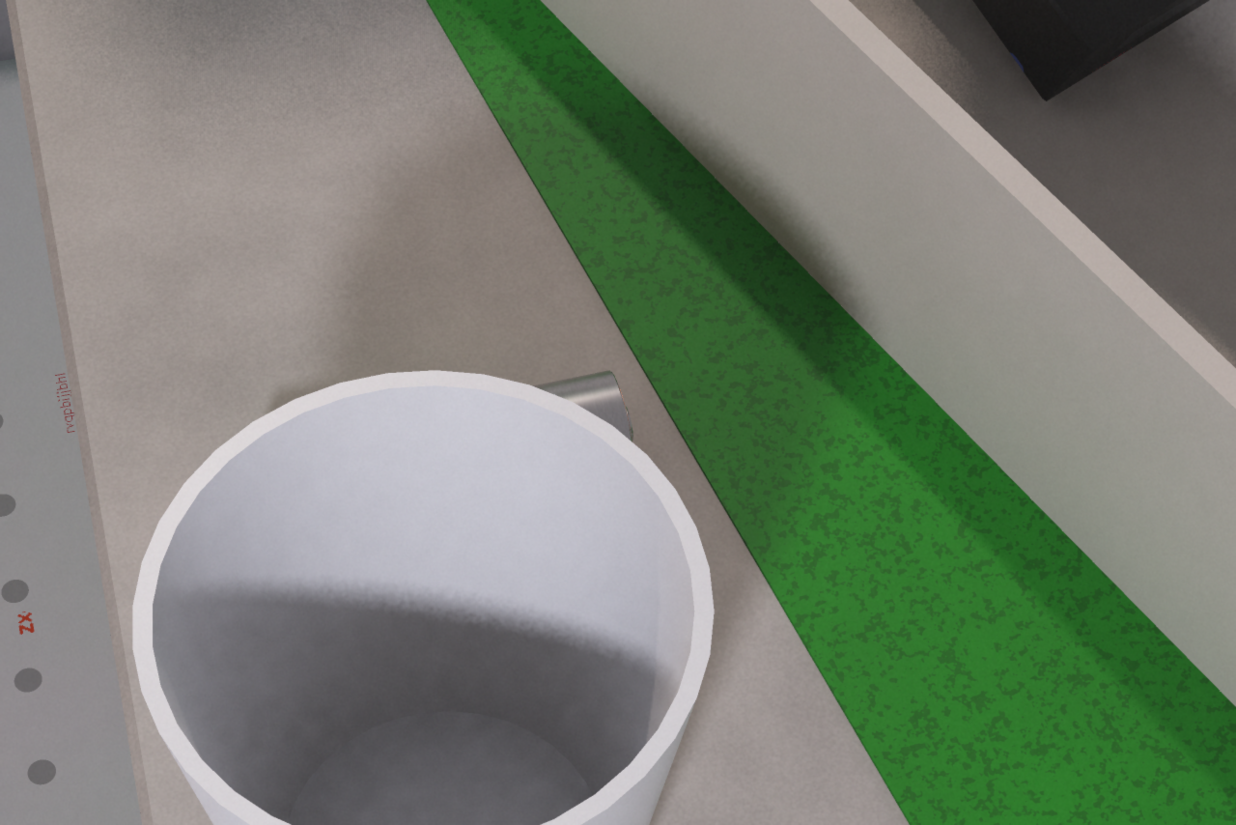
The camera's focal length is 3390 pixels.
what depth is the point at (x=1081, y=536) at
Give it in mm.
626 millimeters.

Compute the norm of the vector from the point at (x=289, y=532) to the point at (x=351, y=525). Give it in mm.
12 millimeters.

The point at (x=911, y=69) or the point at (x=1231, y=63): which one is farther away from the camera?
The point at (x=1231, y=63).

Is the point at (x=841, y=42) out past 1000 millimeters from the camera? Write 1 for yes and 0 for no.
0

